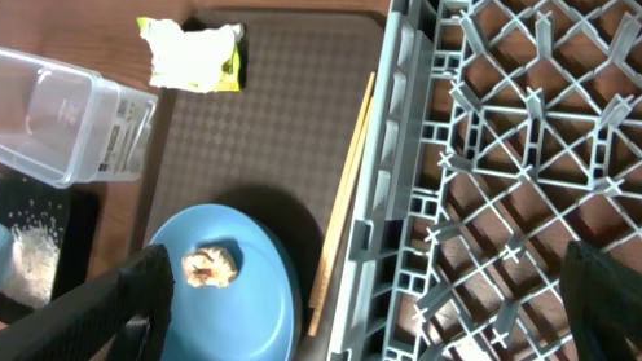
Determine the vertical component, in the gripper camera image, of the blue plate @ (234,322)'s offset from the gripper's pointing line. Answer in cm. Roughly is fine.
Answer:
30 centimeters down
Lateral offset, tool tip to the blue plate @ (234,322)? Answer in cm. Roughly is fine.
Answer:
15 centimeters to the left
How far does the TCP still need to travel forward to reach the level of the blue plate @ (234,322)? Answer in cm. Roughly is fine.
Answer:
24 centimeters
